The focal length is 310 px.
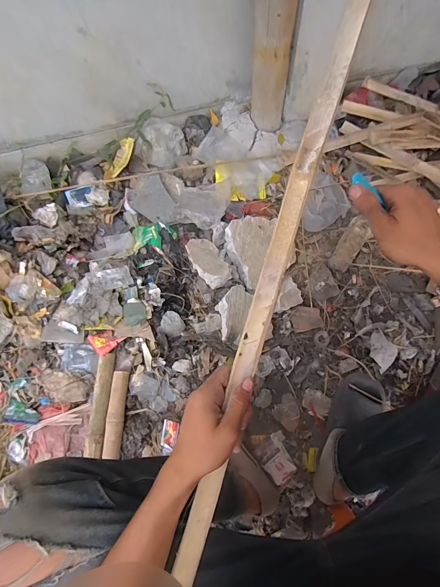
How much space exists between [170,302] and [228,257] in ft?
0.70

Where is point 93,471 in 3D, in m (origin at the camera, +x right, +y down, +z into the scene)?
(-0.168, 0.240, 0.400)

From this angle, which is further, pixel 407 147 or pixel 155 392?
pixel 407 147

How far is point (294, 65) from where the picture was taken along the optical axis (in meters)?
0.84

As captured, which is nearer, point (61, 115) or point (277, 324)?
point (277, 324)

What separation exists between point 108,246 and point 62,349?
1.046ft

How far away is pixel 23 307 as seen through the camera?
0.83 m

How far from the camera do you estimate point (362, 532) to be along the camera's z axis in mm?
372

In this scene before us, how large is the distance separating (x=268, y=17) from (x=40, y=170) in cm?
72.8

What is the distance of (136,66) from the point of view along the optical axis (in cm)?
83.3

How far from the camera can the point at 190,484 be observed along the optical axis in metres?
0.31

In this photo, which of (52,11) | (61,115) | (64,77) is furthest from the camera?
(61,115)

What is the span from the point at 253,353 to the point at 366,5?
0.44 meters

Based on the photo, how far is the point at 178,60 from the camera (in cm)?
84.5

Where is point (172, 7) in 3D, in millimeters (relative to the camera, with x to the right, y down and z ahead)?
(-98, -614, 746)

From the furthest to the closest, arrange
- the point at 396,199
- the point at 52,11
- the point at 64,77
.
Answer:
the point at 64,77, the point at 52,11, the point at 396,199

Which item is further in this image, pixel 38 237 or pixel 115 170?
pixel 115 170

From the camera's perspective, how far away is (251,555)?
393mm

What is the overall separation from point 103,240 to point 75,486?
72.5cm

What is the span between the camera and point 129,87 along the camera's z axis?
876mm

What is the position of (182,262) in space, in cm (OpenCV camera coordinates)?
(-10.2, -8.0, 88.1)

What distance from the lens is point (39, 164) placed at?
0.99 metres

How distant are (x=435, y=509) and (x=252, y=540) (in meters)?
0.25
